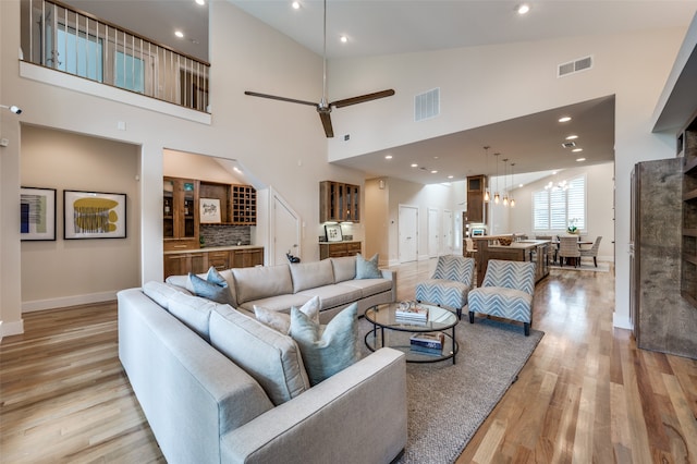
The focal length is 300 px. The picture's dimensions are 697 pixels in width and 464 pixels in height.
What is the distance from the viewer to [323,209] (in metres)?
6.99

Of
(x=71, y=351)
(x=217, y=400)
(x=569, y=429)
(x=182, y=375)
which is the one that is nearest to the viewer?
(x=217, y=400)

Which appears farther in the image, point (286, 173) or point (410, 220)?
point (410, 220)

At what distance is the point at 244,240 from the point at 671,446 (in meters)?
6.57

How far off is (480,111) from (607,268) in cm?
734

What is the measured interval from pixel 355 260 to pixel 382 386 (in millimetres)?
3279

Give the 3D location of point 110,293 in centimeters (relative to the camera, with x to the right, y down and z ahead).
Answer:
(-413, 107, 514)

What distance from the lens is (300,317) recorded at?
5.07ft

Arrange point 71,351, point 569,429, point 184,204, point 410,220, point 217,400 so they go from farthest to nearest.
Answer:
1. point 410,220
2. point 184,204
3. point 71,351
4. point 569,429
5. point 217,400

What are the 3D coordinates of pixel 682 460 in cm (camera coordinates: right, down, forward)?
(187, 127, 166)

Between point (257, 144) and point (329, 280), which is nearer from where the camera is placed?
point (329, 280)

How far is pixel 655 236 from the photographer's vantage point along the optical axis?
10.1 feet

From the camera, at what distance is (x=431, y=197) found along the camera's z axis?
39.0 ft

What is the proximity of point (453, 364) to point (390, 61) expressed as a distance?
18.4 feet

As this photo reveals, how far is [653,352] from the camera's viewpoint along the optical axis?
301 centimetres

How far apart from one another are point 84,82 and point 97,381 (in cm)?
379

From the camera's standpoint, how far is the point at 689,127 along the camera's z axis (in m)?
2.81

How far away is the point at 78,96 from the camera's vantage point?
3.90 metres

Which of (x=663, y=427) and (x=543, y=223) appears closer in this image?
(x=663, y=427)

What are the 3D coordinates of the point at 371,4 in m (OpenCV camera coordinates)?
(0.34, -3.29, 4.29)

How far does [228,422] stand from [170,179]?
557cm

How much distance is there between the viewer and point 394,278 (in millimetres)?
4617

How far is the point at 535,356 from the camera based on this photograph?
294 centimetres
